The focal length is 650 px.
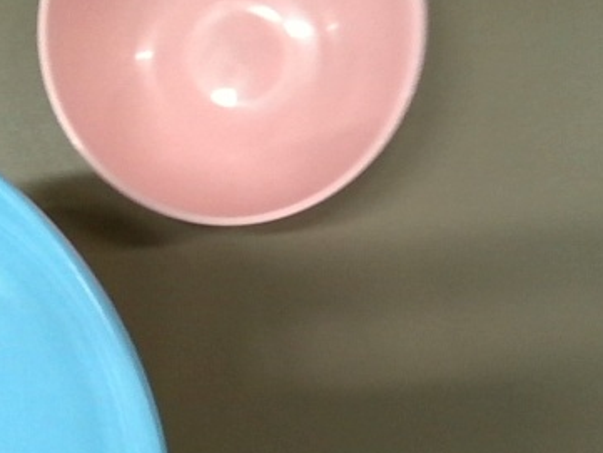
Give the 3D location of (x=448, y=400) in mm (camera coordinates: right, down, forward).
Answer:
(66, 78, 296)

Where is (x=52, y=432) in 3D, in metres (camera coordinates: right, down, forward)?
(-0.067, 0.055, 0.164)

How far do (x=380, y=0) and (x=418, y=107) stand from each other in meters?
0.06

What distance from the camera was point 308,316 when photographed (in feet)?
0.96

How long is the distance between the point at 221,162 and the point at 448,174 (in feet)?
0.32

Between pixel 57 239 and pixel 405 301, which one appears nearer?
pixel 57 239

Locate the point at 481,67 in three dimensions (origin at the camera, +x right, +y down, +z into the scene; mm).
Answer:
(75, -66, 291)

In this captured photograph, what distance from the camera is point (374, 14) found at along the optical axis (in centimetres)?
25.4

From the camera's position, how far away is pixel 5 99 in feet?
0.91

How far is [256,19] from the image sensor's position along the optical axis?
27.4cm

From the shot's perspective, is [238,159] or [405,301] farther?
[405,301]

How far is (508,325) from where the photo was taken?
0.970ft

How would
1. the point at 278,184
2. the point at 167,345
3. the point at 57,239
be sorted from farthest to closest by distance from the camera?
the point at 167,345 > the point at 278,184 > the point at 57,239

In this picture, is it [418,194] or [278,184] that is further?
[418,194]

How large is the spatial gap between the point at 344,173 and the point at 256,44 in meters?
0.08

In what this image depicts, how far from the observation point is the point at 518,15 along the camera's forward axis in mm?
292

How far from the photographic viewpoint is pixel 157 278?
287mm

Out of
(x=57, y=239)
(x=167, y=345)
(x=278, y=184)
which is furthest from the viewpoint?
(x=167, y=345)

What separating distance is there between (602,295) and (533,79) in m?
0.10

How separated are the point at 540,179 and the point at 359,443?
0.460 ft

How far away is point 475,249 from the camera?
29.4cm

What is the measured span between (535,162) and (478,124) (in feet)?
0.10

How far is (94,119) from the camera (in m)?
0.24
